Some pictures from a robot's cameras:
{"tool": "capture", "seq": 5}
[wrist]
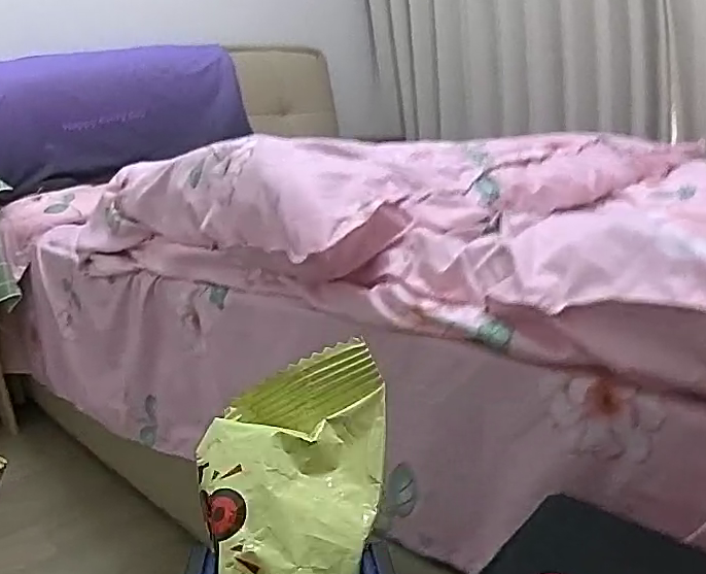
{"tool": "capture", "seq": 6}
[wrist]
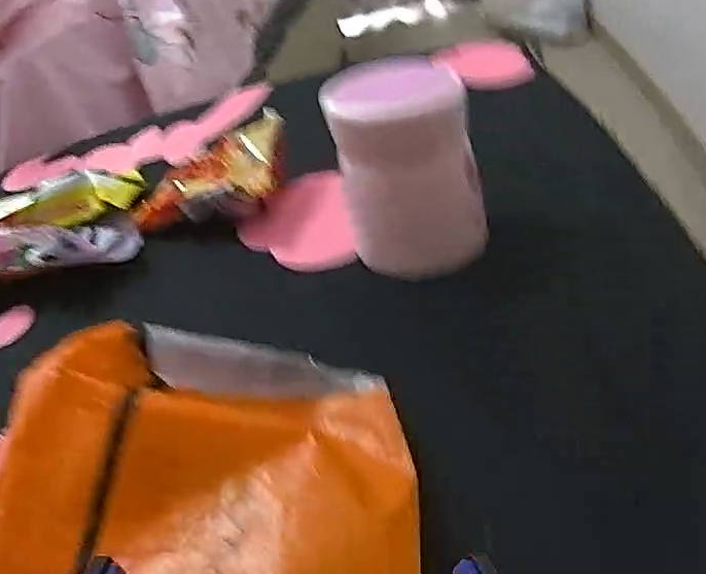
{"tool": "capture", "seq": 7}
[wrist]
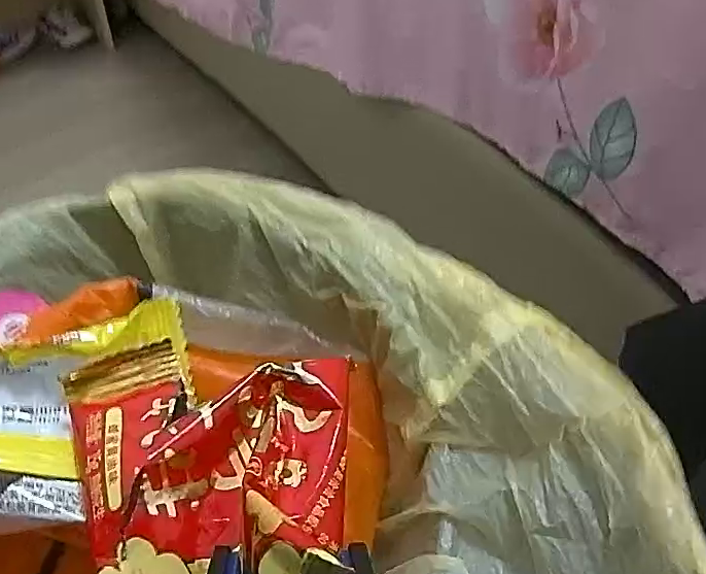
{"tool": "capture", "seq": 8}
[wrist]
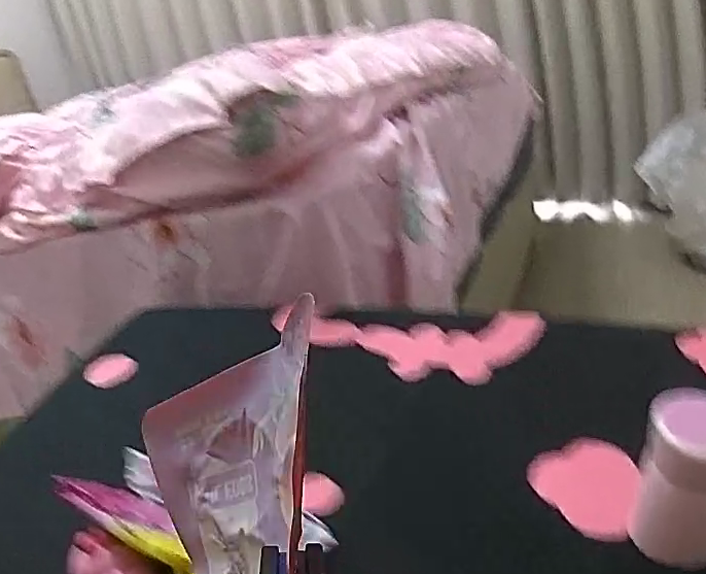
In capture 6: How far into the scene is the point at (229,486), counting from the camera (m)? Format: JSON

{"value_m": 0.14}

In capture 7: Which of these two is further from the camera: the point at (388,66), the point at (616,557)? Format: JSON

{"value": "point at (388,66)"}

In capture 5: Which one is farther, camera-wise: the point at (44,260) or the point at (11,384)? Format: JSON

{"value": "point at (11,384)"}

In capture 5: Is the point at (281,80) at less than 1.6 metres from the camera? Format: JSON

{"value": false}

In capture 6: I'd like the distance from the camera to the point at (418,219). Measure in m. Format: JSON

{"value_m": 0.22}

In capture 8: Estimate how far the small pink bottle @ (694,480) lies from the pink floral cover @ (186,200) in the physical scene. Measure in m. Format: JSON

{"value_m": 0.51}

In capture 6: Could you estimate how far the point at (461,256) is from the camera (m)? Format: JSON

{"value_m": 0.23}

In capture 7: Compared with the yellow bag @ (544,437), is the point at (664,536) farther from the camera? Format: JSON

{"value": false}

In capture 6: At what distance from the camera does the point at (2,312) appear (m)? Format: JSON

{"value_m": 0.28}

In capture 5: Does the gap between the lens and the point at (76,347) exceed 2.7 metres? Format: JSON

{"value": false}

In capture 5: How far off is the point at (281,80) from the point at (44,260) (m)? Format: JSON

{"value_m": 1.41}

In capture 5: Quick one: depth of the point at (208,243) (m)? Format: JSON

{"value_m": 0.86}

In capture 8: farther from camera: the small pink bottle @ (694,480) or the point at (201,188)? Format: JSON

{"value": "point at (201,188)"}

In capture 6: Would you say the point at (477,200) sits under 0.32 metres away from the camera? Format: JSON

{"value": true}

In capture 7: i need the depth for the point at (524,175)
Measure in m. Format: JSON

{"value_m": 0.55}

